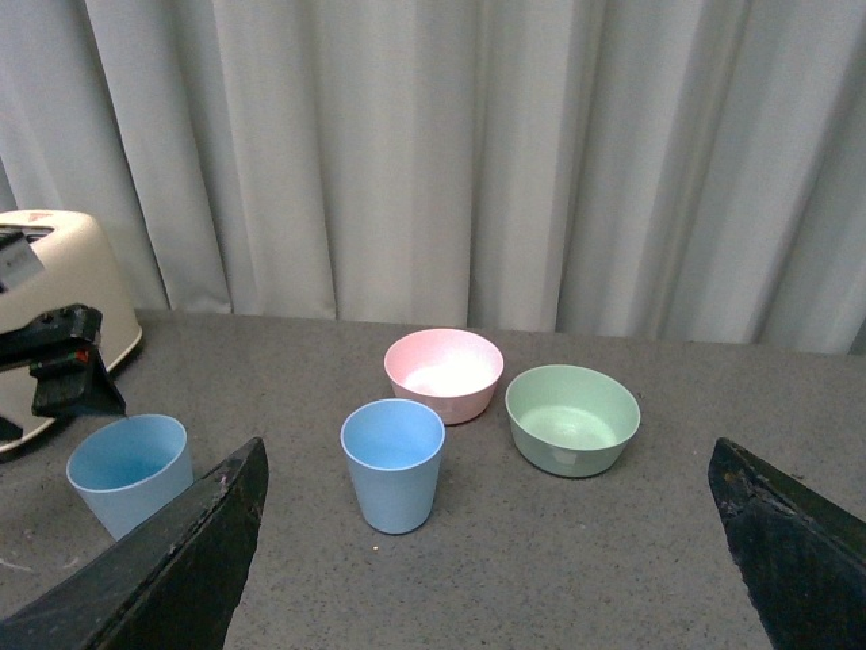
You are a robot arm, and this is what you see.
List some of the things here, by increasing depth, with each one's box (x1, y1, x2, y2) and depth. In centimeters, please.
- blue cup: [66, 414, 193, 540], 40.9 cm
- blue cup: [341, 399, 445, 534], 44.2 cm
- green bowl: [505, 364, 640, 478], 53.2 cm
- pink bowl: [384, 329, 503, 424], 59.3 cm

